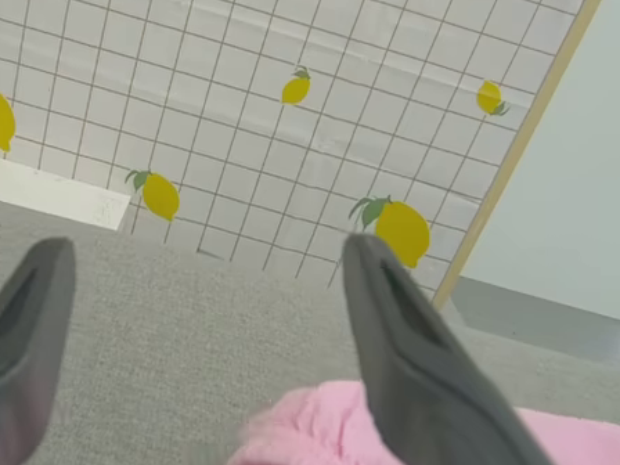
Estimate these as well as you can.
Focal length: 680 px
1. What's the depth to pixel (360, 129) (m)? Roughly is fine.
Close to 0.89 m.
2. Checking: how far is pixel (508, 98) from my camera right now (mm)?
Approximately 887 mm.
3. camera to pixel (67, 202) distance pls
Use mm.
Looks like 831 mm.
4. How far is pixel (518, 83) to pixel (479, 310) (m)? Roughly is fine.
approx 0.46 m
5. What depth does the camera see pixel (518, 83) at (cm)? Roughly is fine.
Depth: 88 cm.
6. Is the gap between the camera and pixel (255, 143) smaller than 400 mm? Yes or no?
No
